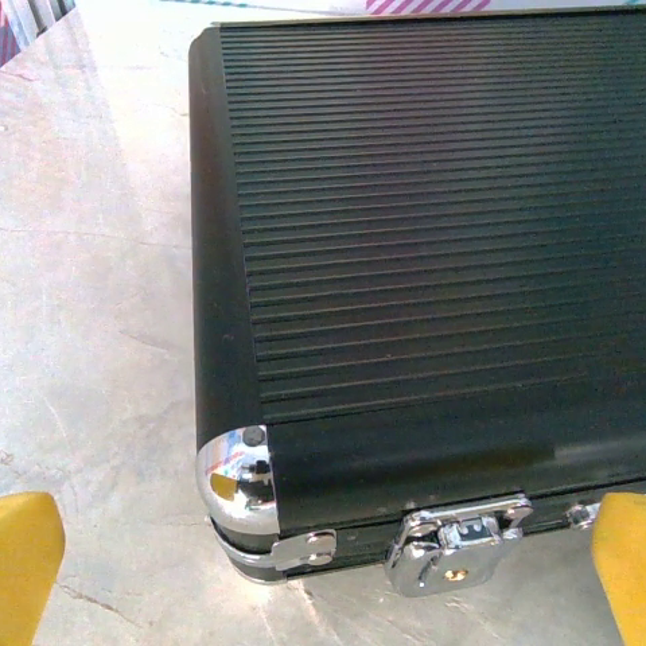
<question>Would someone who claims the black case seen at (479, 229) lies right of the image centre be mistaken?</question>
<answer>No</answer>
<question>To drag the black case seen at (479, 229) toward the centre of the photo, which way should it be pulled, left or right?</question>
<answer>Left</answer>
